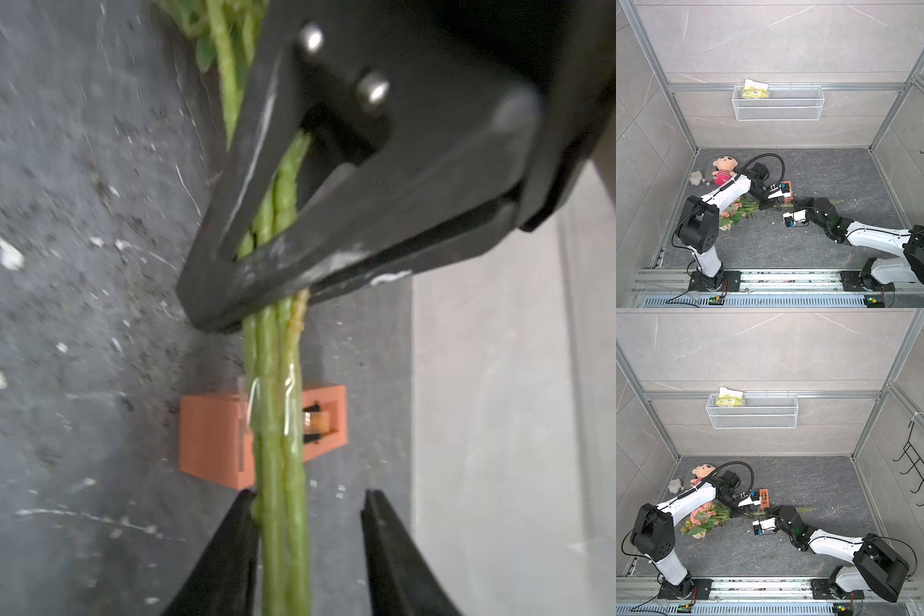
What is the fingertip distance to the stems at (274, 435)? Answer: ~0.029 meters.
